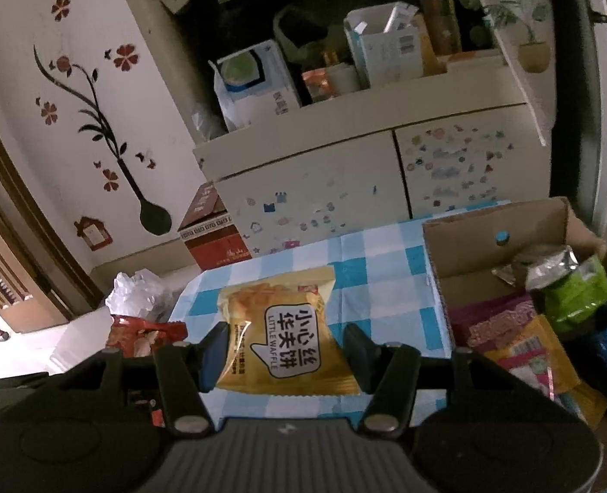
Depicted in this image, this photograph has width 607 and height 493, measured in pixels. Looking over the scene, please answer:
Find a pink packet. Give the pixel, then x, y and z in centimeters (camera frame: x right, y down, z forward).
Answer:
[502, 322], at (16.9, 6.2, 22.9)

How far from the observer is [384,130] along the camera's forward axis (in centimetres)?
39.4

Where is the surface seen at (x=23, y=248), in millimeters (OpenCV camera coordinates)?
(-1163, 1, 966)

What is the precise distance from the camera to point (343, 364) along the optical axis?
11.4cm

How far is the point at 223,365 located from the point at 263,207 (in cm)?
37.3

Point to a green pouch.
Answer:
(572,296)

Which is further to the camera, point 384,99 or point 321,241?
point 321,241

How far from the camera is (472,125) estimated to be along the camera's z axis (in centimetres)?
37.4

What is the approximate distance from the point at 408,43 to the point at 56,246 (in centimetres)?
133.1

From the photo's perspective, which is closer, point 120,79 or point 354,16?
point 354,16

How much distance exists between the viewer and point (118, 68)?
0.744 metres

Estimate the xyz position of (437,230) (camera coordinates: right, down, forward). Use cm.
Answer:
(13.7, -1.7, 31.2)

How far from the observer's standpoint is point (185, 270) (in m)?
1.139

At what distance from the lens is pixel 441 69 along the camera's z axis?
361mm

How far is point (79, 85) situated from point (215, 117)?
74.8cm

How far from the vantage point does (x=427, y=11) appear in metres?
0.351

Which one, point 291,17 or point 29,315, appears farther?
point 29,315

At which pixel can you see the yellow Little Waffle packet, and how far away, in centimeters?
[286, 335], 12.3 centimeters

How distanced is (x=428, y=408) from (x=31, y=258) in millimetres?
1463

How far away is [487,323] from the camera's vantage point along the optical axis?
23.6 centimetres

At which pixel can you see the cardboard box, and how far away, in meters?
[498, 222], 0.301 meters
